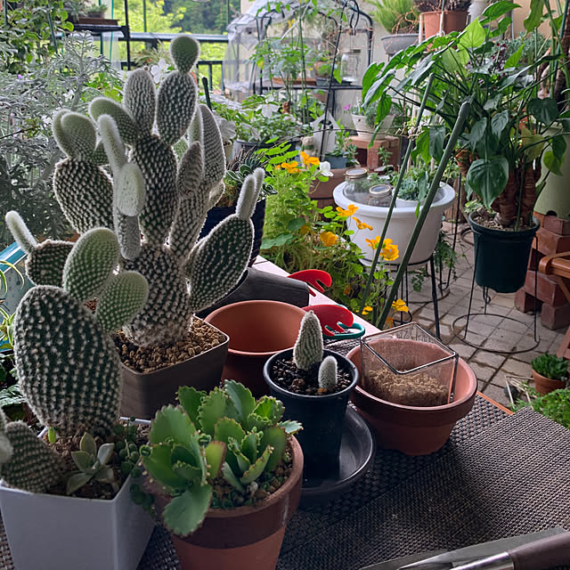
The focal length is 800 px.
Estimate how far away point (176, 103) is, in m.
0.786
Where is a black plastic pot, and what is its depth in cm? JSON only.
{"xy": [316, 418], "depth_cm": 81.0}
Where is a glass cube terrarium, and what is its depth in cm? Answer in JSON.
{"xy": [408, 367], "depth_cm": 96.0}
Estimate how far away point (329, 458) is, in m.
0.840
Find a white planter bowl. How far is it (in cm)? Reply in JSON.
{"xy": [398, 224], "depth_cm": 212.3}
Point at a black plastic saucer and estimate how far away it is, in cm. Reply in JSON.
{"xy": [347, 462], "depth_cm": 87.1}
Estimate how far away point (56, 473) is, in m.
0.712
